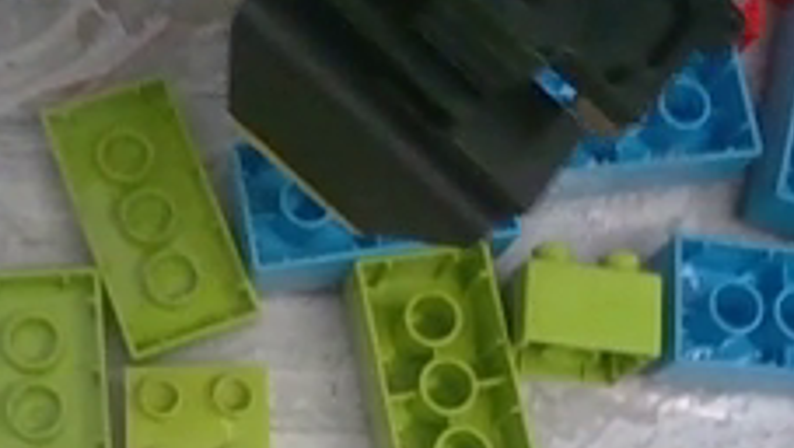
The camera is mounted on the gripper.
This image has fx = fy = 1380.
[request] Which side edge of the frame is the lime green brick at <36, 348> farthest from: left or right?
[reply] right
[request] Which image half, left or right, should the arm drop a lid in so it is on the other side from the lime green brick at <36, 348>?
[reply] right
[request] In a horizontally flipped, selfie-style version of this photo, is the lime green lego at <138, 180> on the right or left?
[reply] right
